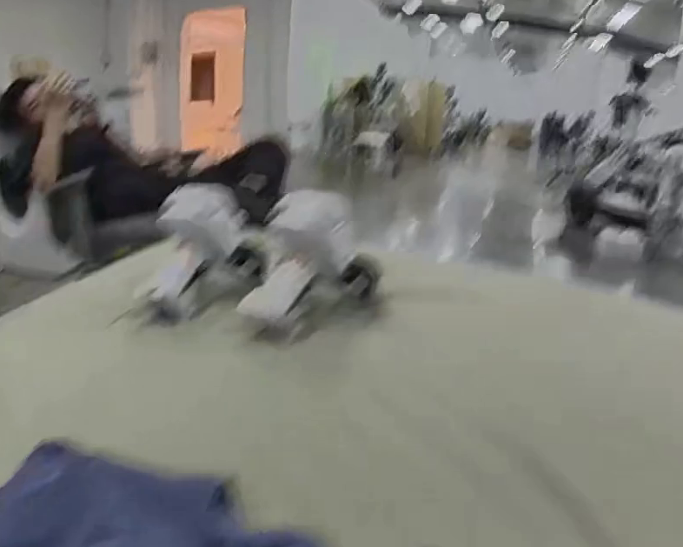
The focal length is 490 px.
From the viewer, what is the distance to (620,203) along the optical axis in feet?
11.434

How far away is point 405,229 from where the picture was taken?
3369mm

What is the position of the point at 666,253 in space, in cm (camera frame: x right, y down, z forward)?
(246.9, -27.5, 327.4)

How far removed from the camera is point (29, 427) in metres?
0.446

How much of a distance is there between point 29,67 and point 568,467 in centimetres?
252.8

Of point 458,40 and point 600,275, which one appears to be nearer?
point 600,275

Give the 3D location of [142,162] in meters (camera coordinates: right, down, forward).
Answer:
(-0.657, -0.395, 1.569)

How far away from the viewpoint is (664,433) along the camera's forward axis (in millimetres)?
463

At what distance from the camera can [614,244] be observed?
3.091 metres

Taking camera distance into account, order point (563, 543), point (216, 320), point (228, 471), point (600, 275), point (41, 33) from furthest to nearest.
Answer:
point (41, 33), point (600, 275), point (216, 320), point (228, 471), point (563, 543)

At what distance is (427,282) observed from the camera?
87.4 cm

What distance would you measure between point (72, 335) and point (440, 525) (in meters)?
0.580

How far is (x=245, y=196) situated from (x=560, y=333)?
3.010ft

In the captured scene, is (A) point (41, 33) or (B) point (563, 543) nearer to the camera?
(B) point (563, 543)

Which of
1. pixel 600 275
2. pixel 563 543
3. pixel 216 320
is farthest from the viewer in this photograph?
pixel 600 275

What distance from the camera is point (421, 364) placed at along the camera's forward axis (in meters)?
0.590

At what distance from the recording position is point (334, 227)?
2.239ft

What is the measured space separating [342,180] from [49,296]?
438.3 cm

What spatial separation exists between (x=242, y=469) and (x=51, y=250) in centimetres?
214.9

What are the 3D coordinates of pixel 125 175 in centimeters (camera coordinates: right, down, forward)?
(-68.2, -33.8, 148.6)

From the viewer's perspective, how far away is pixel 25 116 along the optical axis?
1375mm

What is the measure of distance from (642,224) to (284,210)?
145.53 inches

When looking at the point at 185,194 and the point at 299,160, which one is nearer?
the point at 185,194
